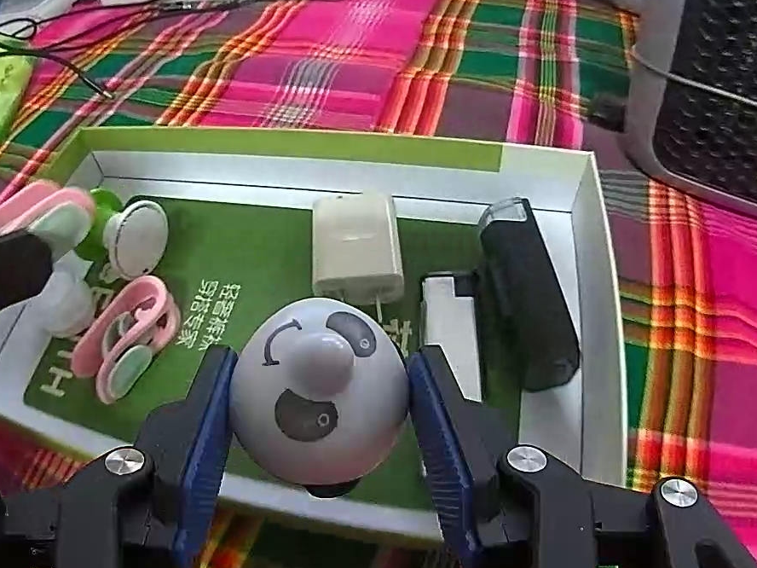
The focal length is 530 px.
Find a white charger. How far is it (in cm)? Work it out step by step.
Position in the image: (356, 244)
Opposite edges: (311, 248), (400, 248)
Size in pixels = 400 - 311 = 89 px
True size ≈ 3.2 cm
Depth = focal length · true size / size in pixels = 530 · 3.2 / 89 = 19.1 cm
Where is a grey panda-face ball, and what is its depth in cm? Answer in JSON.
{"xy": [317, 398], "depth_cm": 10.2}
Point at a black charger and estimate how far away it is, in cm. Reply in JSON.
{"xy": [527, 304], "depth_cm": 15.7}
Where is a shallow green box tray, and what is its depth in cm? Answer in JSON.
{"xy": [594, 202], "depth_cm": 17.3}
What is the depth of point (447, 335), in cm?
17.1
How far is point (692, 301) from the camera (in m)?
0.170
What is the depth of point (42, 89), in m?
0.357
